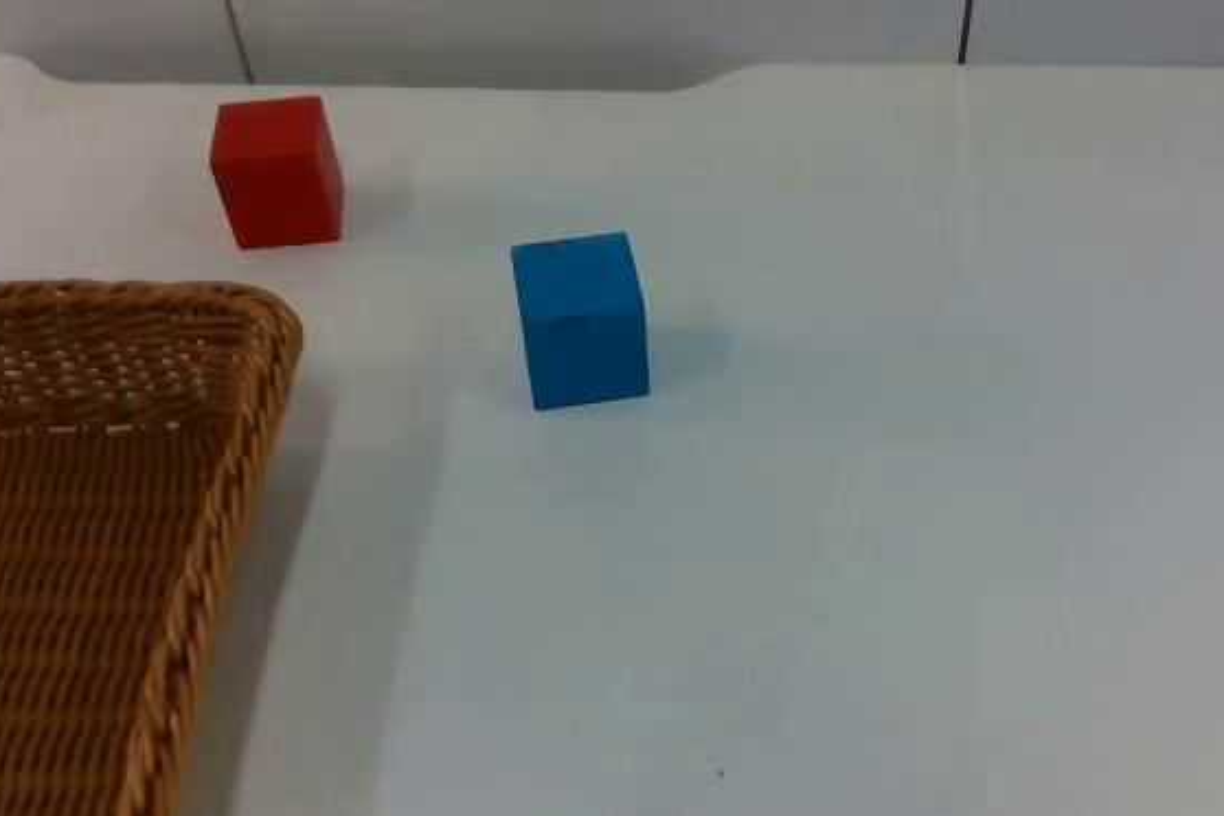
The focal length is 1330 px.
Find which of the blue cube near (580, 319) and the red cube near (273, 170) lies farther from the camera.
red cube
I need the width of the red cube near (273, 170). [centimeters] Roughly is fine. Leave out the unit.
6
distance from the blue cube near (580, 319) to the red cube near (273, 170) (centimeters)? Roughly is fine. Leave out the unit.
19
